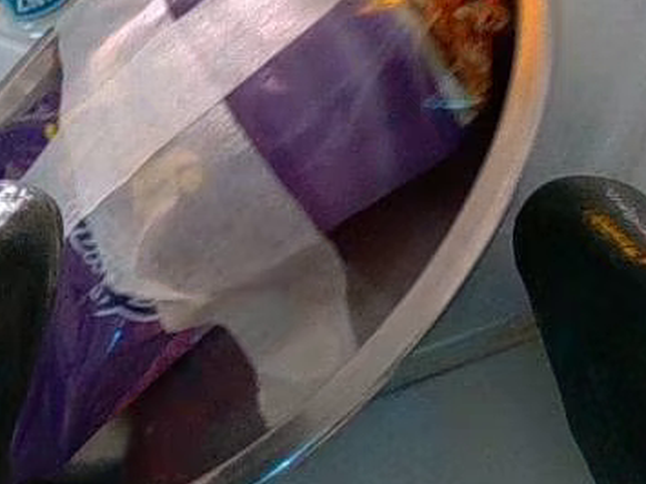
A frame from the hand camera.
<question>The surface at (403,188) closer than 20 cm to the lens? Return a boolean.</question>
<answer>true</answer>
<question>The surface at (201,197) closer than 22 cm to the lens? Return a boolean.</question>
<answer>true</answer>
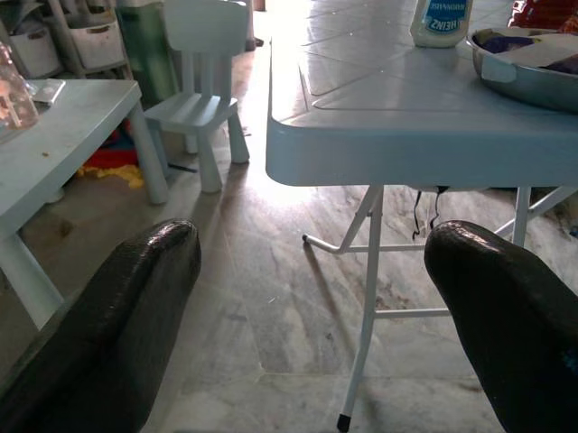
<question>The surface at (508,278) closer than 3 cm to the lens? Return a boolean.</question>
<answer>false</answer>
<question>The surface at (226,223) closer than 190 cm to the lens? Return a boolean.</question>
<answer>true</answer>
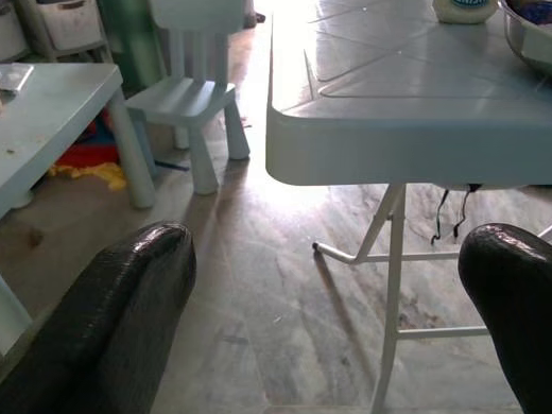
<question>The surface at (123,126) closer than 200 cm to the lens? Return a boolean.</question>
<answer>true</answer>
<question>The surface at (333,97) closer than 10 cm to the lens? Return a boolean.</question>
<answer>false</answer>
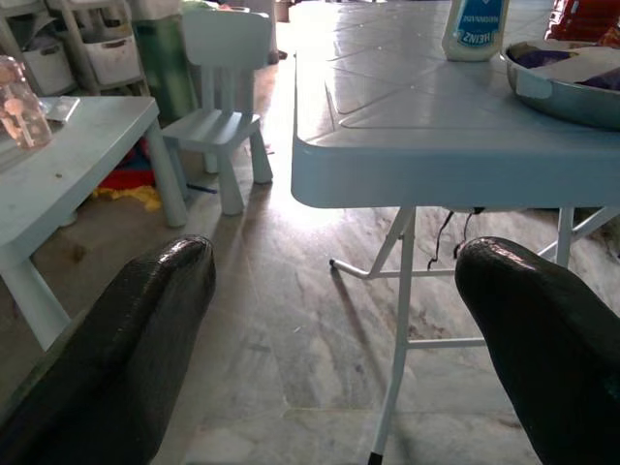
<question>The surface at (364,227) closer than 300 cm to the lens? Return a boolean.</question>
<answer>true</answer>
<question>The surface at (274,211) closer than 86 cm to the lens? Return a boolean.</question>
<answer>false</answer>
